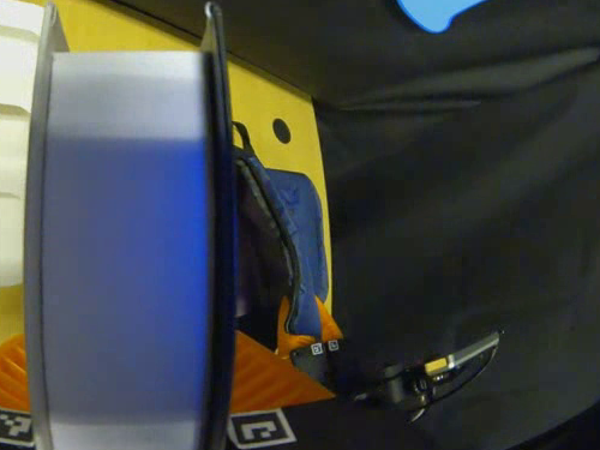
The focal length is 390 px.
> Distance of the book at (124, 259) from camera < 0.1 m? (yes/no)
yes
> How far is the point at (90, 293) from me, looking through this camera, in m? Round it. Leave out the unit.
0.07
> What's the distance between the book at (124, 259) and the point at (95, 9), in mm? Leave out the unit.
550
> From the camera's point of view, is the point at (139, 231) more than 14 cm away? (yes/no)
no
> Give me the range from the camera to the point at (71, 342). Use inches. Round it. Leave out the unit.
3
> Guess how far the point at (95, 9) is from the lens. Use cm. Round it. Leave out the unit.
41
